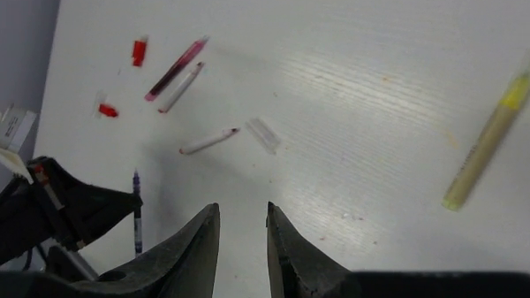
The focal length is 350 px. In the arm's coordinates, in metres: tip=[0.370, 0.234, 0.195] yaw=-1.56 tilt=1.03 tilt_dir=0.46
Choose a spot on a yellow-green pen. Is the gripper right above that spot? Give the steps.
Yellow-green pen: at (513, 100)
Where the gripper would land: (374, 192)
Error right in the picture ≈ 0.097 m
Error up in the picture ≈ 0.066 m
Picture right, in the arm's axes = (cos(yaw), sin(yaw)) = (cos(-1.56), sin(-1.56)) = (0.011, -1.000)
Picture up, in the arm's axes = (-sin(yaw), cos(yaw)) = (1.000, 0.011)
Move = error right * picture right + error up * picture up = 0.097 * (0.011, -1.000) + 0.066 * (1.000, 0.011) = (0.067, -0.096) m
New position = tip + move = (0.370, 0.234) + (0.067, -0.096) = (0.437, 0.138) m
Distance to move = sqrt(0.067^2 + (-0.096)^2) = 0.117 m
Lined up (within 0.02 m)? 0.117 >= 0.02, so no
